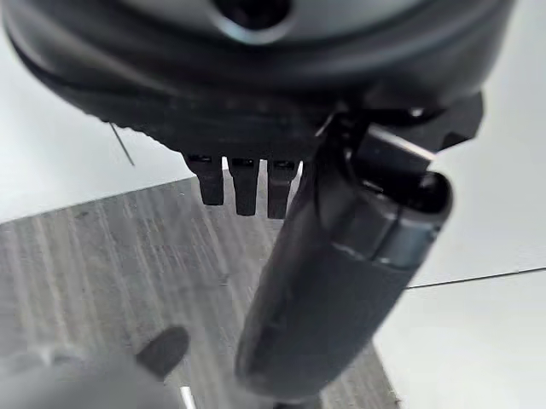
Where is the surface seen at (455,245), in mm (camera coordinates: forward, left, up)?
(365, -242, -43)

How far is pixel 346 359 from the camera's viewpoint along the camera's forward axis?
0.262ft

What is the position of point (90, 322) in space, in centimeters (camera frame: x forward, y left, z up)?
(53.3, 40.5, -22.2)

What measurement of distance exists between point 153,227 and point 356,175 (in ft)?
2.186

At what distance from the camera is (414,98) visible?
5.1cm

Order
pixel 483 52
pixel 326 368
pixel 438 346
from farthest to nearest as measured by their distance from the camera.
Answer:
pixel 438 346 → pixel 326 368 → pixel 483 52

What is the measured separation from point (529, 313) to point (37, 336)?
32.36 inches

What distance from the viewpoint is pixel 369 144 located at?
0.175ft

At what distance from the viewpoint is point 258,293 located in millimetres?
83

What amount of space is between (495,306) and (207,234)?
1.904 ft

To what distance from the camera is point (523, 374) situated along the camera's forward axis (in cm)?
34.4

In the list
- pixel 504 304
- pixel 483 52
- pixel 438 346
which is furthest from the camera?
pixel 438 346

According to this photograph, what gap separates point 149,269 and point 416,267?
64.6 centimetres

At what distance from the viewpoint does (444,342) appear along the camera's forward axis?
1.560 ft

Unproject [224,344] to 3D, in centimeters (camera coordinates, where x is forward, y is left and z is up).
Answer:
(58.7, 13.9, -29.4)

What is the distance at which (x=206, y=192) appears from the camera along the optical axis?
14.7 cm

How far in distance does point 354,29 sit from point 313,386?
0.324 ft

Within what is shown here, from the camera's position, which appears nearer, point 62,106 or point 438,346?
point 62,106

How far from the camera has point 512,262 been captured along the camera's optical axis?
0.303 meters

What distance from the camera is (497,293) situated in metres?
0.336

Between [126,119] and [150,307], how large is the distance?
61.7 cm

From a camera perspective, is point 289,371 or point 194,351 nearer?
point 289,371

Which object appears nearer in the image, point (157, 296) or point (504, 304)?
point (504, 304)
